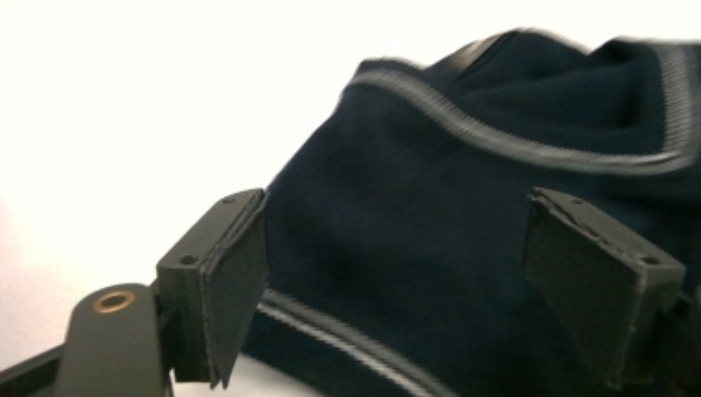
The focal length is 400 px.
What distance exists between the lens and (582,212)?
0.085m

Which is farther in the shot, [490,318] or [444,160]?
[444,160]

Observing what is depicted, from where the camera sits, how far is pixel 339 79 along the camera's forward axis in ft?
0.729

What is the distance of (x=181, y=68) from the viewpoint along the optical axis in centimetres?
21.0

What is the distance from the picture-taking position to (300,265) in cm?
13.3

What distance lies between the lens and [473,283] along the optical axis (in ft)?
0.456

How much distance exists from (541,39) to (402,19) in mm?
95

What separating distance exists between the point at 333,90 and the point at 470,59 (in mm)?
75

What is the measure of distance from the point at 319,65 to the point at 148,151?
10.4 cm

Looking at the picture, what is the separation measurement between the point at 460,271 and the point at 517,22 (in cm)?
23.1

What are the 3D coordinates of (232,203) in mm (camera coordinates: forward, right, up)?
(92, -27, -1)

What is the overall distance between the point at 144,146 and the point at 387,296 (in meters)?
0.128

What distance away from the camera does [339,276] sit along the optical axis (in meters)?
0.131

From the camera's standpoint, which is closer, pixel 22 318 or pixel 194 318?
pixel 194 318

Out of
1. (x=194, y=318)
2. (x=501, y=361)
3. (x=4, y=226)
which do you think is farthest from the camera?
(x=4, y=226)

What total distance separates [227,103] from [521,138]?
0.144m

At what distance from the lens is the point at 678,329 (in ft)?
0.205

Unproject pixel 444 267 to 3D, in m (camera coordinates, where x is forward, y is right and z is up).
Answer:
(0.140, 0.033, -0.024)

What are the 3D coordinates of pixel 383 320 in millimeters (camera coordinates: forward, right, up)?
(122, 10, -37)

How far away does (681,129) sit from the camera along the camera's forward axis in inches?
7.36

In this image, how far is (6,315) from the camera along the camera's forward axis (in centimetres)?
13.2

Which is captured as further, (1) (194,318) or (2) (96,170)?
(2) (96,170)

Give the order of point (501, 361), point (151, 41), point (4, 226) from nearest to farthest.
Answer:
1. point (501, 361)
2. point (4, 226)
3. point (151, 41)
